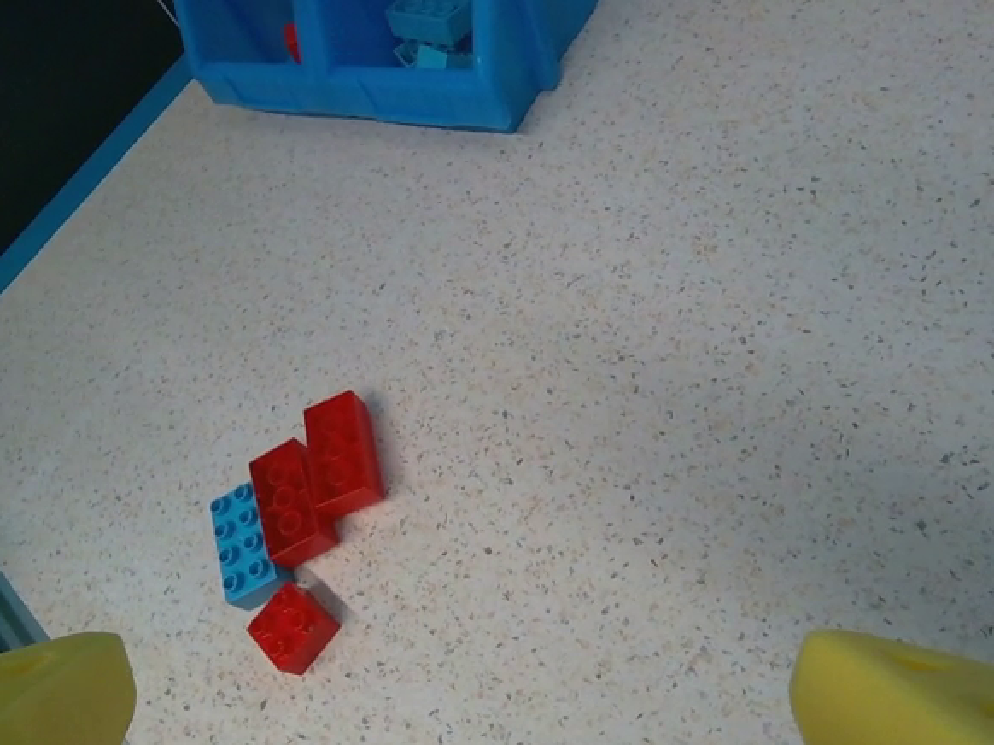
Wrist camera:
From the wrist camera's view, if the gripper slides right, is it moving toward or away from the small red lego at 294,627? away from
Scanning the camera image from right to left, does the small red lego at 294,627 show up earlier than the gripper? no
